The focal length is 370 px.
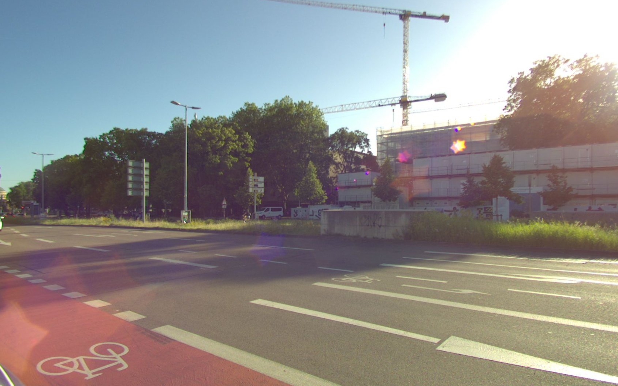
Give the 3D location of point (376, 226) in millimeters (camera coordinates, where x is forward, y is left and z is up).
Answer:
(14240, -2633, -1279)

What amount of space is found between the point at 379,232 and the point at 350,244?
1.96 m

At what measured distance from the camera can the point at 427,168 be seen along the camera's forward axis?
166ft

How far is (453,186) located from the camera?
48617 millimetres

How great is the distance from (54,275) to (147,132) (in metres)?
73.7

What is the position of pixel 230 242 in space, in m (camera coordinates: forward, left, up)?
(14.40, 3.14, -1.90)

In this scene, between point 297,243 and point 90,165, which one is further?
point 90,165

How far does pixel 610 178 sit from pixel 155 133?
74396mm

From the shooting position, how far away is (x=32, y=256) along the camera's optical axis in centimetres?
1078

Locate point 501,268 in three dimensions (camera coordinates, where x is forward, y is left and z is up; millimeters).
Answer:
(7921, -4129, -1570)

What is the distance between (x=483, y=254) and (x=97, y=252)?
463 inches

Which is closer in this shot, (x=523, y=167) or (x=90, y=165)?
(x=523, y=167)

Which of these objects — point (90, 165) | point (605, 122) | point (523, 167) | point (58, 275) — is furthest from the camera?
point (90, 165)

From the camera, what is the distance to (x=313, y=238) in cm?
1548

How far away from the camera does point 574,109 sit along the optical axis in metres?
46.6

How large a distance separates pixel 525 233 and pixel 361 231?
564 centimetres

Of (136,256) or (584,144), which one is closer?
(136,256)

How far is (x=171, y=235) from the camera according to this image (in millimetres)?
18162

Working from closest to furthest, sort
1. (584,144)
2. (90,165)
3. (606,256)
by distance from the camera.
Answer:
1. (606,256)
2. (584,144)
3. (90,165)

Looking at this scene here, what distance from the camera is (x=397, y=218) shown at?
45.1ft

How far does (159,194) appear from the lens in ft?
176

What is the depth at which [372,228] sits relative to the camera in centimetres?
1435

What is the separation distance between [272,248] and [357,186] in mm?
57012
